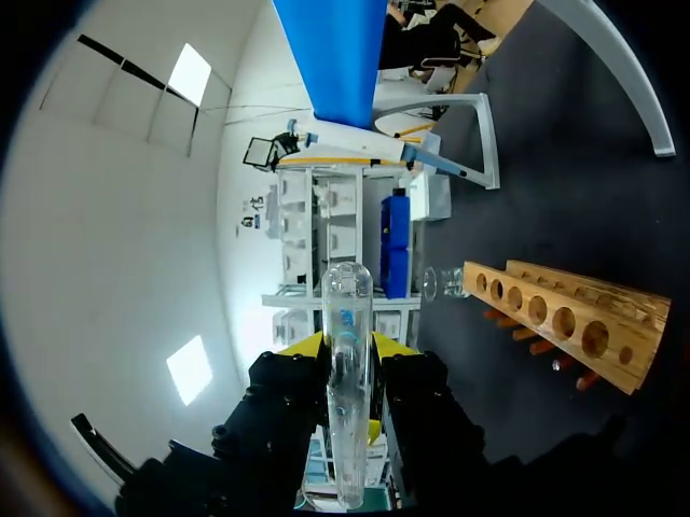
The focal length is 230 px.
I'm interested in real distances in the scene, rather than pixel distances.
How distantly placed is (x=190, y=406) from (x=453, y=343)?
8.671 feet

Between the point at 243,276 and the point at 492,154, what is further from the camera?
the point at 243,276

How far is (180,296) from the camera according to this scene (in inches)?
68.95

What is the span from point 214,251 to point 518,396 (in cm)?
285.5

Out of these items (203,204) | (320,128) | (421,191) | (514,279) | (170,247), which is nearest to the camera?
(514,279)

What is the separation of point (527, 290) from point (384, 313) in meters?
1.968

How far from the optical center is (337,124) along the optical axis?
9.42 inches

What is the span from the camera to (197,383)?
1729 millimetres

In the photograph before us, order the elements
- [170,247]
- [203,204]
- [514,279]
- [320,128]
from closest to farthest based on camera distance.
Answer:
[514,279] < [320,128] < [170,247] < [203,204]

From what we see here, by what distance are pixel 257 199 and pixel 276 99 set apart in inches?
50.41

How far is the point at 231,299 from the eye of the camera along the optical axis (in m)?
2.507

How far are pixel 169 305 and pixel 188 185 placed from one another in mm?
1187

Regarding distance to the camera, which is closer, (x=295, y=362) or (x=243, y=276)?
(x=295, y=362)

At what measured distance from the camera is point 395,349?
10.6 centimetres

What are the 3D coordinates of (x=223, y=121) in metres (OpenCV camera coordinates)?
(-1.595, -1.665, 2.214)

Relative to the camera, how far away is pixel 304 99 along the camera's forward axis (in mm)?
2196

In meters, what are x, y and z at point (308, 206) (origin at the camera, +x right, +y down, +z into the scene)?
(-0.331, -0.376, 1.820)

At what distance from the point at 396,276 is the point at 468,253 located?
1470 millimetres

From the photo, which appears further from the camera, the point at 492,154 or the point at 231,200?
the point at 231,200

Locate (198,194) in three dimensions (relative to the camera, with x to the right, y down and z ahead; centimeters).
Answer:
(-162.0, -62.3, 200.8)

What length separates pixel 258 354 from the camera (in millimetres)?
2587

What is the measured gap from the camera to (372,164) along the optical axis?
5.451ft

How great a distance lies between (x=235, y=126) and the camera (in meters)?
2.248
